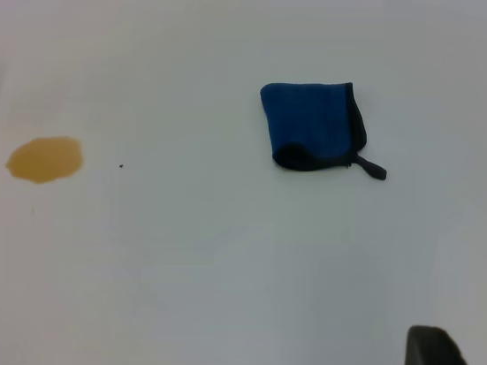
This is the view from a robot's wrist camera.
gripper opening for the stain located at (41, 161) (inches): 3.2
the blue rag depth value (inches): 23.7
